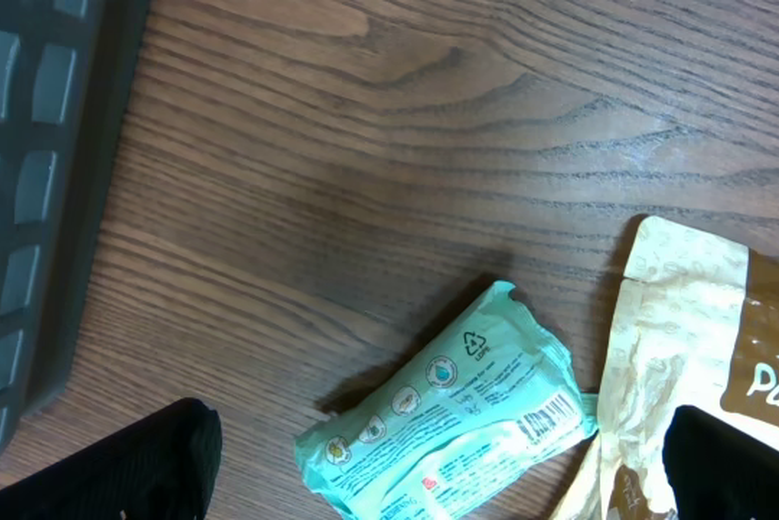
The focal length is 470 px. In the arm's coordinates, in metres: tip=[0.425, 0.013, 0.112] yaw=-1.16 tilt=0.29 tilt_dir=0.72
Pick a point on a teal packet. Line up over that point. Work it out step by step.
Teal packet: at (481, 409)
Spot straight below the gripper: (457, 290)
Offset right in the picture ≈ 0.013 m
Offset up in the picture ≈ -0.044 m
Picture right, in the arm's axes = (cos(yaw), sin(yaw)) = (cos(-1.16), sin(-1.16)) = (0.399, -0.917)
Picture up, in the arm's axes = (-sin(yaw), cos(yaw)) = (0.917, 0.399)
Move = offset right × picture right + offset up × picture up = 0.013 × (0.399, -0.917) + (-0.044) × (0.917, 0.399) = (-0.035, -0.029) m
Target = tip + move = (0.425, 0.013) + (-0.035, -0.029) = (0.390, -0.016) m
Distance to move = √((-0.035)² + (-0.029)²) = 0.045 m
Already lined up (within 0.02 m)? 0.045 ≥ 0.02, so no
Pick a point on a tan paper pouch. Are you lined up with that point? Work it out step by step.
Tan paper pouch: at (749, 341)
Spot straight below the gripper: (457, 290)
Offset right in the picture ≈ 0.110 m
Offset up in the picture ≈ -0.009 m
Picture right, in the arm's axes = (cos(yaw), sin(yaw)) = (cos(-1.16), sin(-1.16)) = (0.399, -0.917)
Picture up, in the arm's axes = (-sin(yaw), cos(yaw)) = (0.917, 0.399)
Move = offset right × picture right + offset up × picture up = 0.110 × (0.399, -0.917) + (-0.009) × (0.917, 0.399) = (0.036, -0.104) m
Target = tip + move = (0.425, 0.013) + (0.036, -0.104) = (0.461, -0.091) m
Distance to move = √(0.036² + (-0.104)²) = 0.110 m
Lined up (within 0.02 m)? 0.110 ≥ 0.02, so no
